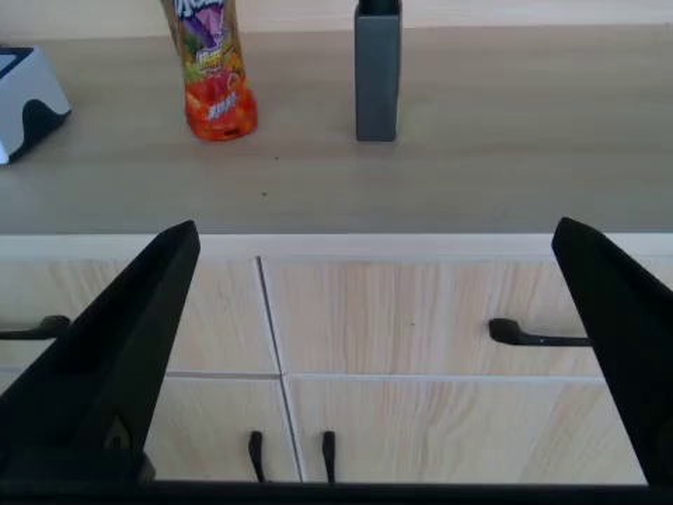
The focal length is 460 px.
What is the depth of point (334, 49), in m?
0.56
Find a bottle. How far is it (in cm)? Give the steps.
Pixel: (222, 104)
Edge pixels: (183, 72), (243, 64)
Size in pixels = sqrt((243 - 183)**2 + (72 - 64)**2) = 61 px
Physical size ~ 4.8 cm
Distance = focal length * physical size / size in pixels = 460 * 4.8 / 61 = 36.2 cm
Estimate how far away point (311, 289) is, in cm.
34.1
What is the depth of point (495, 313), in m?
0.35
